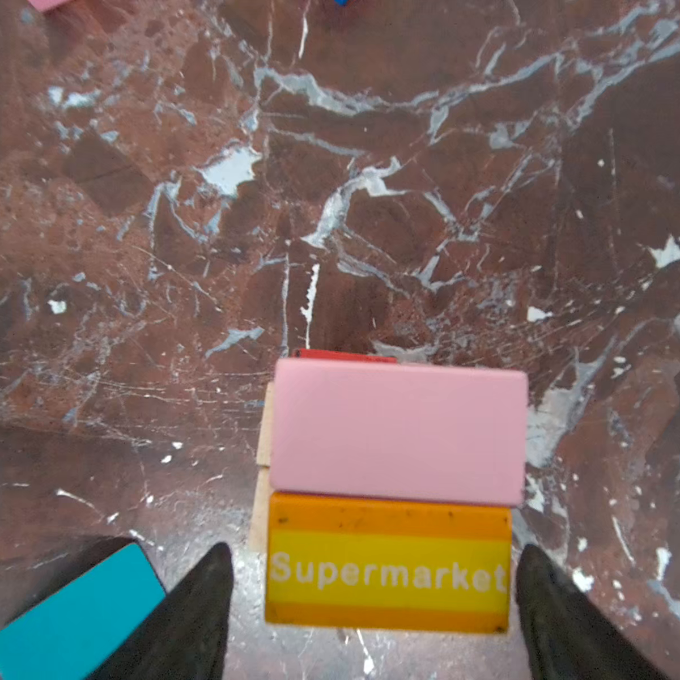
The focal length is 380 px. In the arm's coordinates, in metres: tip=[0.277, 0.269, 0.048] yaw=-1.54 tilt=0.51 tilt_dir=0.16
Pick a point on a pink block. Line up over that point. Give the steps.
Pink block: pixel (386, 430)
Spot straight below the gripper: (367, 561)
Error right in the image ≈ 0.005 m
Error up in the image ≈ 0.031 m
Image right, in the arm's axes = (cos(yaw), sin(yaw)) = (cos(-1.54), sin(-1.54)) = (0.031, -1.000)
Image up, in the arm's axes = (-sin(yaw), cos(yaw)) = (1.000, 0.031)
Move = error right × image right + error up × image up = 0.005 × (0.031, -1.000) + 0.031 × (1.000, 0.031) = (0.031, -0.004) m
Target = tip + move = (0.277, 0.269) + (0.031, -0.004) = (0.308, 0.265) m
Distance to move = √(0.031² + (-0.004)²) = 0.031 m
Already lined up (within 0.02 m)? 0.031 ≥ 0.02, so no
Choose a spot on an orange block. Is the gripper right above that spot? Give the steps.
Orange block: pixel (404, 565)
Spot straight below the gripper: (367, 561)
Error right in the image ≈ 0.009 m
Error up in the image ≈ 0.001 m
Image right, in the arm's axes = (cos(yaw), sin(yaw)) = (cos(-1.54), sin(-1.54)) = (0.031, -1.000)
Image up, in the arm's axes = (-sin(yaw), cos(yaw)) = (1.000, 0.031)
Move = error right × image right + error up × image up = 0.009 × (0.031, -1.000) + 0.001 × (1.000, 0.031) = (0.001, -0.009) m
Target = tip + move = (0.277, 0.269) + (0.001, -0.009) = (0.278, 0.260) m
Distance to move = √(0.001² + (-0.009)²) = 0.009 m
Lined up (within 0.02 m)? 0.009 < 0.02, so yes
